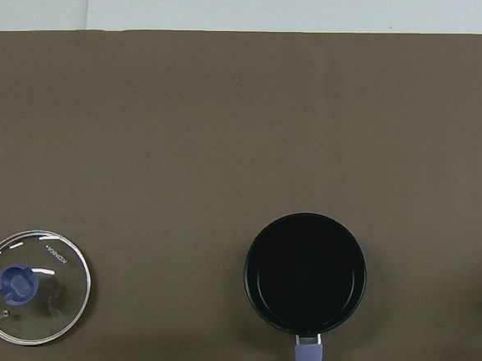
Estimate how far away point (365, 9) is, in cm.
94.1
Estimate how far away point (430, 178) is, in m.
0.90
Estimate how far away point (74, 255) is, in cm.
86.3
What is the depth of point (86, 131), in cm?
89.7
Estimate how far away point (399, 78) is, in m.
0.93
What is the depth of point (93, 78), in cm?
92.1
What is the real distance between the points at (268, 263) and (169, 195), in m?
0.19
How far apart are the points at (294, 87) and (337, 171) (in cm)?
16.0
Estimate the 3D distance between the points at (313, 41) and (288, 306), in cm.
43.9
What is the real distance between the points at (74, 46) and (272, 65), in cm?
32.6
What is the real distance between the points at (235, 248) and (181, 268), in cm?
9.0
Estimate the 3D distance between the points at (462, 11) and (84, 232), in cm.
71.6
